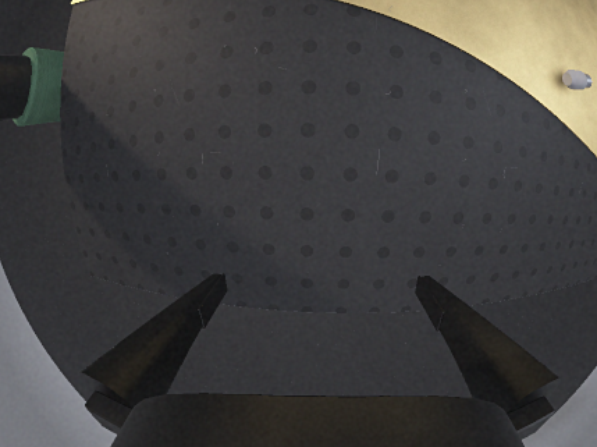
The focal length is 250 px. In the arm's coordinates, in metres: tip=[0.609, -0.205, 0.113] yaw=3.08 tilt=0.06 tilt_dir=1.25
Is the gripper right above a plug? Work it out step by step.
Plug: at (574, 81)
Spot straight below the gripper: (323, 219)
Gap right in the picture ~ 0.198 m
Gap up in the picture ~ 0.121 m
Picture right, in the arm's axes = (cos(yaw), sin(yaw)) = (cos(3.08), sin(3.08)) = (-0.998, 0.062)
Picture up, in the arm's axes = (-sin(yaw), cos(yaw)) = (-0.062, -0.998)
Move = gap right * picture right + gap up * picture up = 0.198 * (-0.998, 0.062) + 0.121 * (-0.062, -0.998) = (-0.205, -0.108) m
New position = tip + move = (0.609, -0.205) + (-0.205, -0.108) = (0.404, -0.313) m
Distance to move = sqrt((-0.205)**2 + (-0.108)**2) = 0.232 m
Lined up (within 0.02 m)? 0.232 >= 0.02, so no
